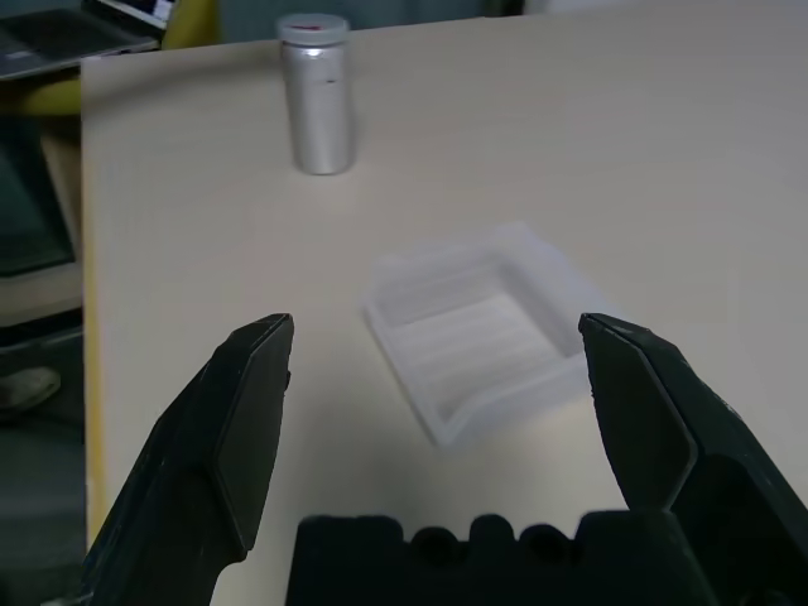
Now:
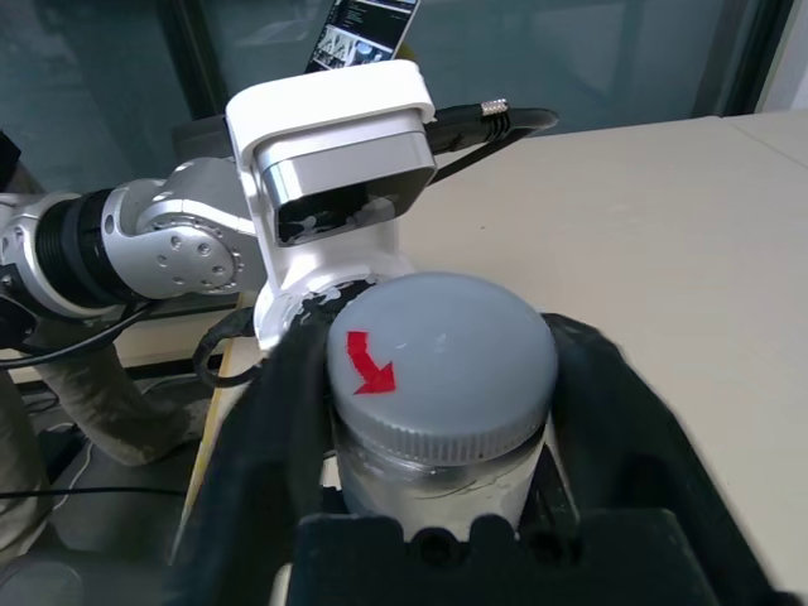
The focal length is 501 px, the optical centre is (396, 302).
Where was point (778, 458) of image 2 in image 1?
[538, 175]
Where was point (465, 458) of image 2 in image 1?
out of view
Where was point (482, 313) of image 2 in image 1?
out of view
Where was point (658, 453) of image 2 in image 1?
on the gripper
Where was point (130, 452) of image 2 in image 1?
out of view
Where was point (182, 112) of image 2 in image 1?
out of view
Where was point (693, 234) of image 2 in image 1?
[474, 75]
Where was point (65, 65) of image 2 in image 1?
out of view
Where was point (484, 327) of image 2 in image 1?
out of view
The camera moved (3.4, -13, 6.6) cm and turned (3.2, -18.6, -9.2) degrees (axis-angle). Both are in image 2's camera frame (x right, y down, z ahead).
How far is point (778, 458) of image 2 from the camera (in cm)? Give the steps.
Same point in image 1: (538, 175)
Lens distortion: small
Without the rotation = (538, 175) rotated by (-3.2, 18.6, 9.2) degrees = (756, 228)
Parallax in y = 228 - 458 = -230 px
Pixels from centre = 228 - 302 = -74 px
Depth = (focal length * move down - pixels from centre * move ahead) / parallax = (501 * (-13) - (-74) * 6.6) / (-230) = (-6513 - (-488.4)) / (-230) = -6024.6 / (-230) = 26.2 cm
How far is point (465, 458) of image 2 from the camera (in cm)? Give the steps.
Same point in image 1: out of view, so can't triangulate
Estimated depth: about 9.1 cm
